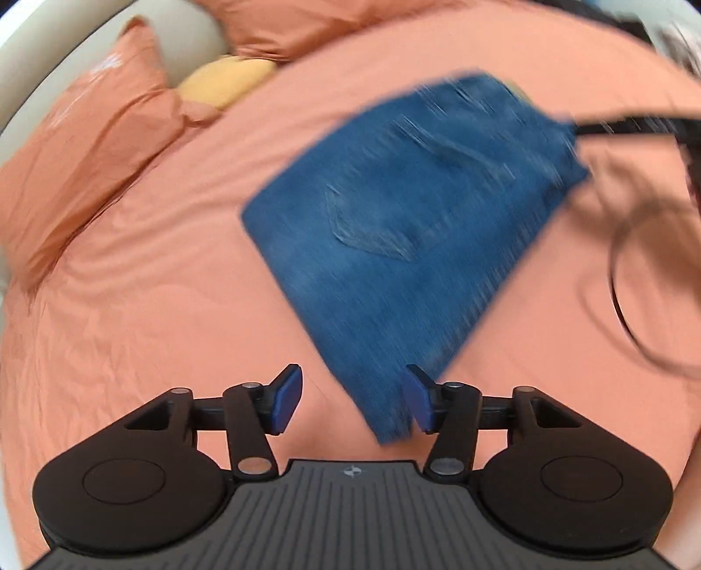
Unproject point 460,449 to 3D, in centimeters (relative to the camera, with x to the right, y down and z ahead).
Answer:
(2.5, 3.6, 6.7)

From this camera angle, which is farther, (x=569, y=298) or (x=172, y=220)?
(x=172, y=220)

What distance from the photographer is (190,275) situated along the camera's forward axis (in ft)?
1.055

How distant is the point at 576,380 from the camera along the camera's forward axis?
0.193 meters

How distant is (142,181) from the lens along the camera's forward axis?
0.490 m

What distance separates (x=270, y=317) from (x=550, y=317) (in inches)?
9.01

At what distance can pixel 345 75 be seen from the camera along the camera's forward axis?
47.0 centimetres

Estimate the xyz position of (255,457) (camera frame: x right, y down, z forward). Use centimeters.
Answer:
(-2.2, 3.6, 6.4)

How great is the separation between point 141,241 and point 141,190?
164 millimetres

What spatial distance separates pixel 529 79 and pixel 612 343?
0.438m

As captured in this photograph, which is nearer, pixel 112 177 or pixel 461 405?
pixel 461 405

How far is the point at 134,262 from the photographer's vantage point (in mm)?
366

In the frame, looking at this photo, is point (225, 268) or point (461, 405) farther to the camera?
point (225, 268)

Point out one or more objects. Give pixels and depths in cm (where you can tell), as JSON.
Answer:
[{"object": "black cable", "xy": [617, 304]}, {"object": "orange bed sheet", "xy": [154, 285], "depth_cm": 33.3}]

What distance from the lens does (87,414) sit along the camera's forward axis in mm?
294

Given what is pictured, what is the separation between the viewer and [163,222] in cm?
38.5

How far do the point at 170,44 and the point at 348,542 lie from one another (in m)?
0.963

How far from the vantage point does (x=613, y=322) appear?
0.201m
